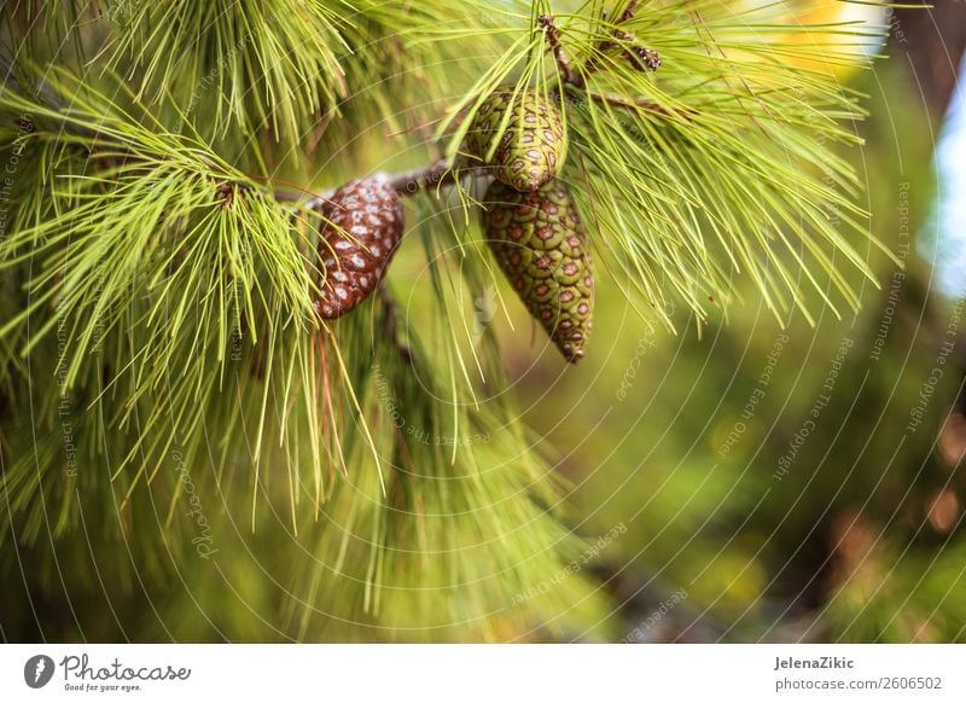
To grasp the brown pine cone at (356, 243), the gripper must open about 0.029 m.
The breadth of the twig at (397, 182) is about 0.009 m.
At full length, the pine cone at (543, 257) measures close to 0.073 m.
